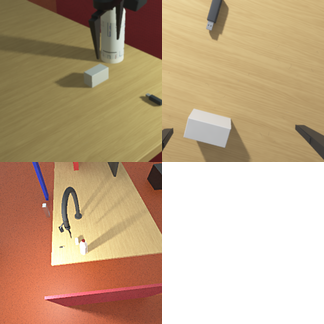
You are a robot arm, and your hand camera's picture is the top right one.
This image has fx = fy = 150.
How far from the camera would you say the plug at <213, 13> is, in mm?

209 mm, roughly.

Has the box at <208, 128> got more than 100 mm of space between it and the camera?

yes

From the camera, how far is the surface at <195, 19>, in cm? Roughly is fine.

That's 22 cm.

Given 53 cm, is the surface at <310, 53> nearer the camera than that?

yes

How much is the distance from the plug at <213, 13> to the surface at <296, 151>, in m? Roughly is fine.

Just about 0.26 m.

